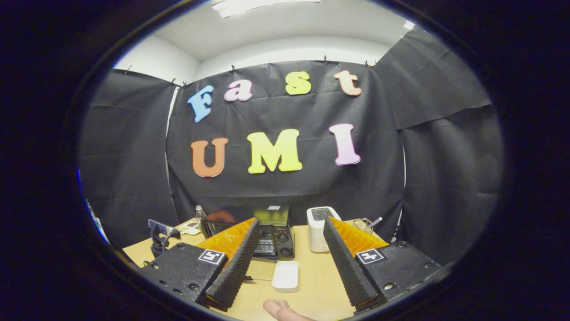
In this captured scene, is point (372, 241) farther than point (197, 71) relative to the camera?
No

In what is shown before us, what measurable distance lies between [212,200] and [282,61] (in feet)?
4.666

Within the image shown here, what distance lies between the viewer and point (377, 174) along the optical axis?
801 mm

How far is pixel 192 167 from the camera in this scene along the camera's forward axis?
956 mm

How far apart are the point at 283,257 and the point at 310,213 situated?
0.254m

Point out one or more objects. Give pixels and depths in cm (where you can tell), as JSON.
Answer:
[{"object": "oven", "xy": [272, 231], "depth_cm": 44.2}, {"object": "white dish", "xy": [285, 276]}]

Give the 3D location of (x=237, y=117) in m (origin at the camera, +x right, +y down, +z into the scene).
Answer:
(-0.364, -0.384, 0.958)

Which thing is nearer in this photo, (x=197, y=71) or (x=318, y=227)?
(x=318, y=227)

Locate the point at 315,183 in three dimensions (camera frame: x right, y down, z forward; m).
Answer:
(0.181, 0.138, 0.868)

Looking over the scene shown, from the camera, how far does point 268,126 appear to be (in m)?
0.946

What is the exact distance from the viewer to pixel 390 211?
0.755 metres

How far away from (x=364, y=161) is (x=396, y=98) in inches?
23.93

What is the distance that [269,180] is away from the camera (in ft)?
2.988

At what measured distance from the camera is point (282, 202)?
0.887 metres

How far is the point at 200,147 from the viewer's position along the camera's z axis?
37.92 inches

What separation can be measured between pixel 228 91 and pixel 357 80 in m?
1.060

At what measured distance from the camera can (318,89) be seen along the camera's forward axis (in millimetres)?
912

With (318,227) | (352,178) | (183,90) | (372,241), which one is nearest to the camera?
(372,241)
